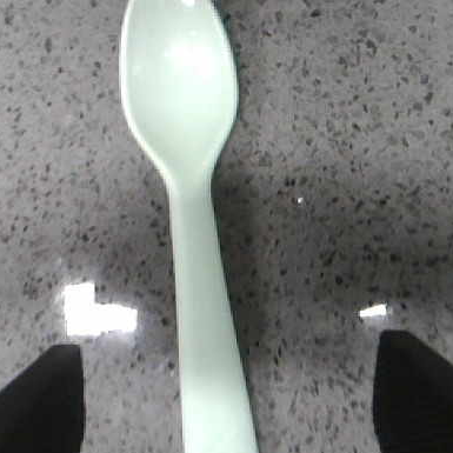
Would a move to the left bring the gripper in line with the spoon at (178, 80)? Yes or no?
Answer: yes
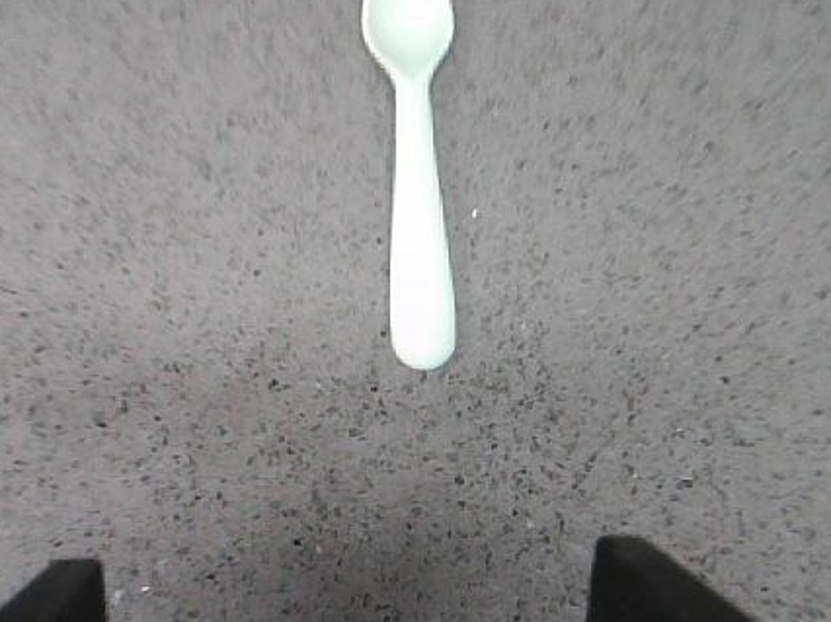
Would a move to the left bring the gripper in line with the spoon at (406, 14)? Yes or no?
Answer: no
